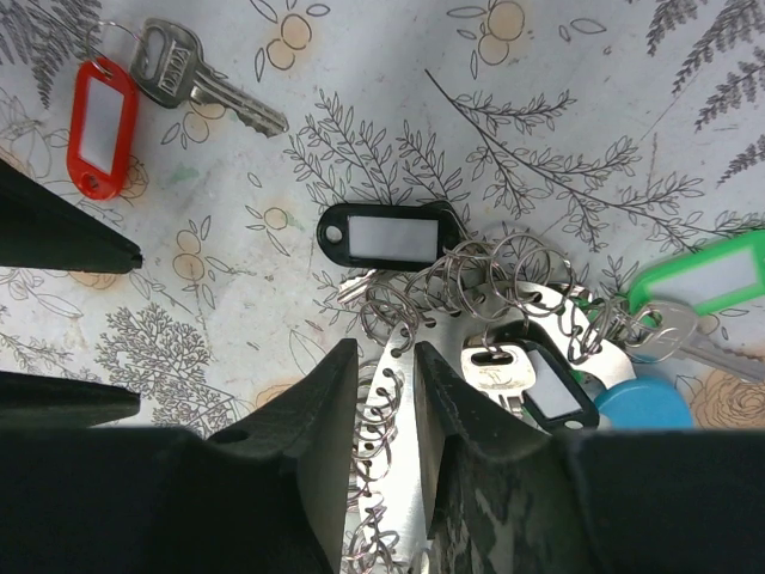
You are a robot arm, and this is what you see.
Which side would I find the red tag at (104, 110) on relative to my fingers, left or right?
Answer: left
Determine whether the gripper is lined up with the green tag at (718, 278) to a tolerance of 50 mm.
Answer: no
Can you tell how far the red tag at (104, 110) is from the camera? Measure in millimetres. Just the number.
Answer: 153
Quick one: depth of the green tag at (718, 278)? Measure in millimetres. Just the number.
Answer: 147
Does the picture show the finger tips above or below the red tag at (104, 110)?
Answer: below
